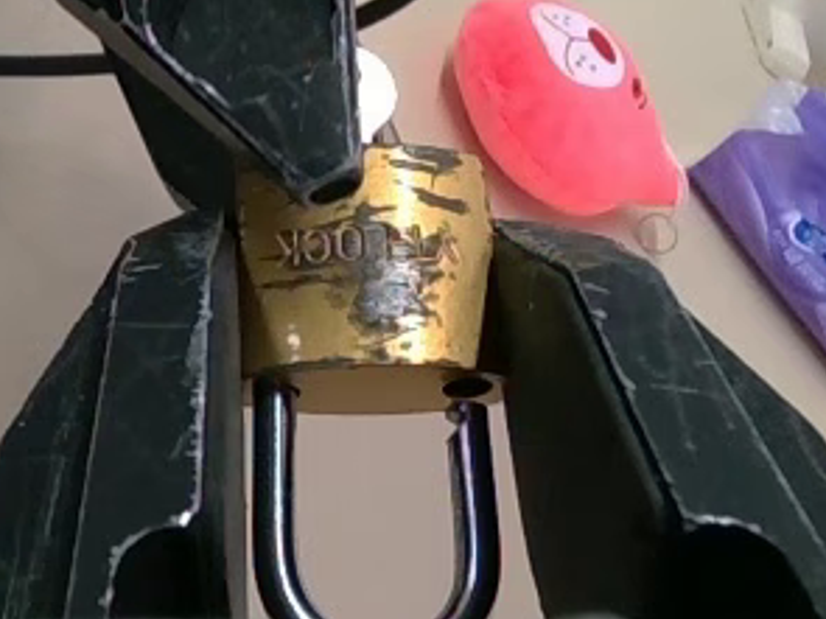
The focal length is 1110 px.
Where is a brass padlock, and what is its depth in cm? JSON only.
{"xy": [368, 284], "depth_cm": 9.5}
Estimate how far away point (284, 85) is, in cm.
9.1
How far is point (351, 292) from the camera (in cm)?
9.5
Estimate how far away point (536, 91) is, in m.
0.395
